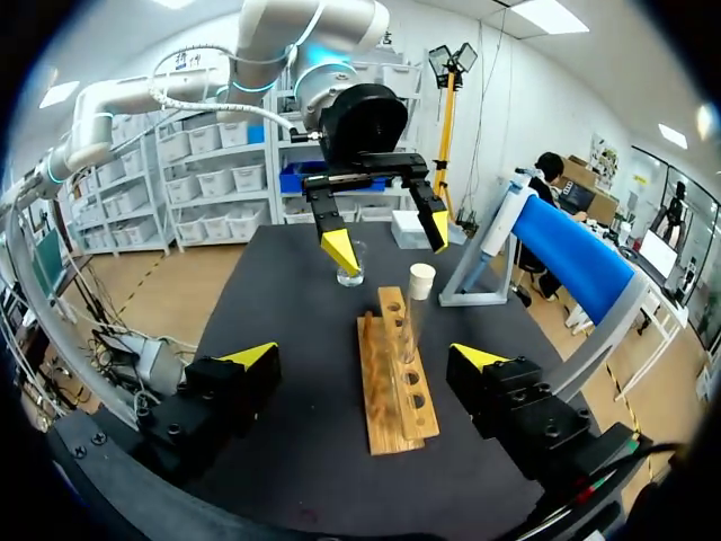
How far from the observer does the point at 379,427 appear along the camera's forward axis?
0.825 ft

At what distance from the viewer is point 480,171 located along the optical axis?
2.372m

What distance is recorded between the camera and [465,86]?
1.825m

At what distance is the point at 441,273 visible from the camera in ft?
1.856

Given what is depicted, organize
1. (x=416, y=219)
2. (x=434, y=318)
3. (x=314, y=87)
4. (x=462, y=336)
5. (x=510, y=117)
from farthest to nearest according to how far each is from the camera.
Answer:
(x=510, y=117) > (x=416, y=219) > (x=434, y=318) > (x=462, y=336) > (x=314, y=87)

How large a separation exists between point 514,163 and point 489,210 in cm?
279.6

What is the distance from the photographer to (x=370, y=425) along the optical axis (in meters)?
0.254

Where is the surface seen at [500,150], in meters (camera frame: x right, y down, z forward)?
(1.595, -1.326, 2.242)

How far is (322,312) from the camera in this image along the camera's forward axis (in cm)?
44.4

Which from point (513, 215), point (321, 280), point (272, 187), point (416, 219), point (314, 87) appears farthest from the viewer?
point (272, 187)

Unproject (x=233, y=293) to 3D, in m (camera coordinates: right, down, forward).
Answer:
(-0.293, 0.068, 0.470)

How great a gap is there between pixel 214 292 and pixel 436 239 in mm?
1813

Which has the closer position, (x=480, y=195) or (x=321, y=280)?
(x=321, y=280)

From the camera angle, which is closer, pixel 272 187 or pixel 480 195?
pixel 272 187

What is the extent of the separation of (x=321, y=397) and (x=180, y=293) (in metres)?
1.855

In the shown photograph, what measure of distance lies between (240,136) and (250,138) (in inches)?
3.65

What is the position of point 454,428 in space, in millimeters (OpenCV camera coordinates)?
(124, 229, 253)

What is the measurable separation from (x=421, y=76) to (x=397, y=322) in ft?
6.409

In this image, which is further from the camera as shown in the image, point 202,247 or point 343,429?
point 202,247

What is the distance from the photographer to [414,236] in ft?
2.092

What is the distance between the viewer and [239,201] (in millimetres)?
2096

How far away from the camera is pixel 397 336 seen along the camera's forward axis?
29.6 cm

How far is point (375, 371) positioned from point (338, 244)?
0.738ft
